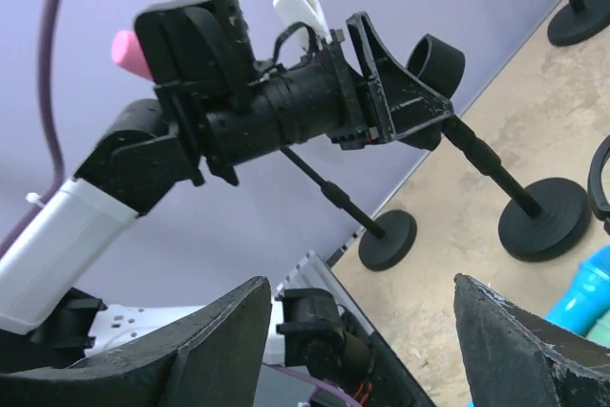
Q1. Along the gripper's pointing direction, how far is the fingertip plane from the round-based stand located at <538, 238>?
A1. 23.5 cm.

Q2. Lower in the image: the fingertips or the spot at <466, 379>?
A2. The spot at <466, 379>.

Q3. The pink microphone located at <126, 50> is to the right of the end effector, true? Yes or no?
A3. No.

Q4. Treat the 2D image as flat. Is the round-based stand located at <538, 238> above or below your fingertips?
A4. Above.

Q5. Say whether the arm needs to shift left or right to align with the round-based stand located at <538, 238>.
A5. Right.

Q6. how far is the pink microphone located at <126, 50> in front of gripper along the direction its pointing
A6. 34.4 cm.

